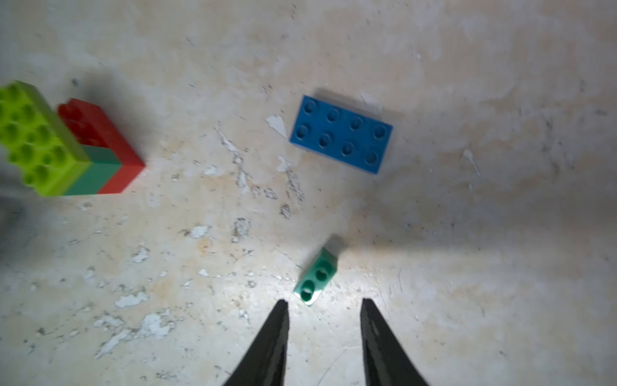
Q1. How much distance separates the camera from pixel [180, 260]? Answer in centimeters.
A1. 17.4

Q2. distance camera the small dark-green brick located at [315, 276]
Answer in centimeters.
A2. 14.2

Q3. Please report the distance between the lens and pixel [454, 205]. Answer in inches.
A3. 6.1

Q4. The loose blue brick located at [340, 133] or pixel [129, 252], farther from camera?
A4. pixel [129, 252]

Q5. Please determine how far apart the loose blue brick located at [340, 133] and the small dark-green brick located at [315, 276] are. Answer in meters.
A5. 0.089

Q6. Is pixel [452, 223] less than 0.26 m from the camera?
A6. yes

